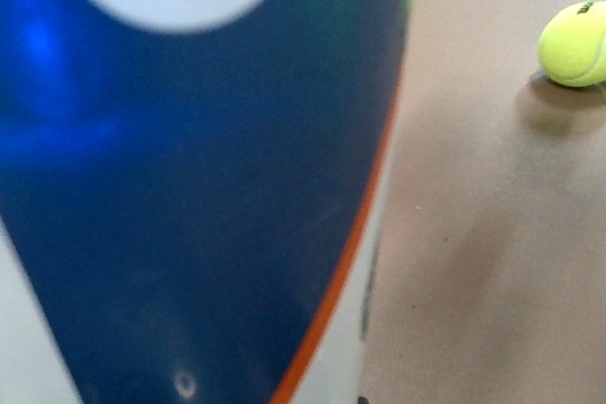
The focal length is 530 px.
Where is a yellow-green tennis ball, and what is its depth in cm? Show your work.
Pixel: (589, 39)
Opposite edges: (587, 2), (587, 86)
Span in the image = 86 - 2 = 84 px
Physical span ≈ 6.7 cm
Depth = focal length * physical span / span in the image = 530 * 6.7 / 84 = 42.3 cm
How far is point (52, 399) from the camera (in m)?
0.074
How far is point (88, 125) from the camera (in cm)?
5.9
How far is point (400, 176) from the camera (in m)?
0.373
